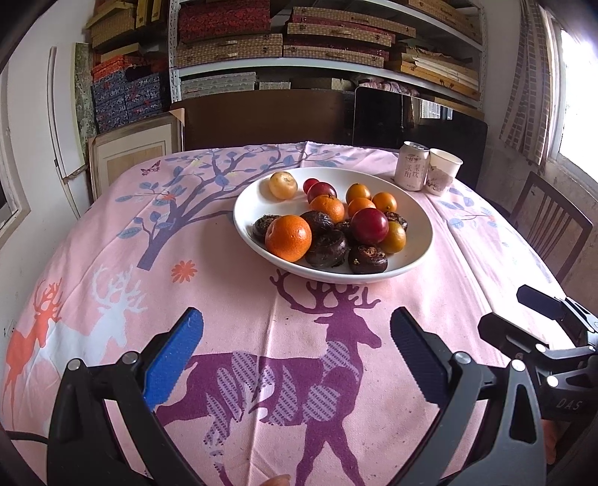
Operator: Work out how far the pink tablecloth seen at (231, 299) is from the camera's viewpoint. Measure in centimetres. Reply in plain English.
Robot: From where the picture was taken, the pink tablecloth seen at (231, 299) is about 20.9 centimetres away.
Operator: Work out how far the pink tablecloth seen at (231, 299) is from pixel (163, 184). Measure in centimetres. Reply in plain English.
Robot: The segment joining the pink tablecloth seen at (231, 299) and pixel (163, 184) has a length of 33.5 centimetres.
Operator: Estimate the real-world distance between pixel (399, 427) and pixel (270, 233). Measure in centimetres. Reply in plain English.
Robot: A string stretched from pixel (399, 427) to pixel (270, 233) would measure 20.1 centimetres.
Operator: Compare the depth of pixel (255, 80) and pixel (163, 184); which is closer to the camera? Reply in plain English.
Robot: In this photo, of pixel (255, 80) and pixel (163, 184), the one closer to the camera is pixel (163, 184).
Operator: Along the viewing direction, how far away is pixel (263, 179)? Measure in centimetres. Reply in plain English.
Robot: Relative to the camera, pixel (263, 179) sits at a depth of 33.8 centimetres.
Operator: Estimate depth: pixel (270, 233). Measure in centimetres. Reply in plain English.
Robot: Along the camera's viewing axis, pixel (270, 233) is 21.1 centimetres out.
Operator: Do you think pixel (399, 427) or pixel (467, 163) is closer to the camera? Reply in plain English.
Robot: In the depth comparison of pixel (399, 427) and pixel (467, 163), the closer one is pixel (399, 427).
